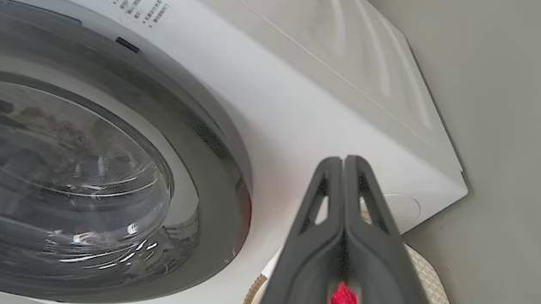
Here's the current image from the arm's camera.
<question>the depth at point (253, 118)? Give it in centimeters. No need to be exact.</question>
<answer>Approximately 45 cm.</answer>
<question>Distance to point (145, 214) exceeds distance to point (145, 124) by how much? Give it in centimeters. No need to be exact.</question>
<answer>Approximately 15 cm.</answer>
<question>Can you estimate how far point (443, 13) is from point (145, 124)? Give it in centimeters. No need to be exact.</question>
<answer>Approximately 63 cm.</answer>
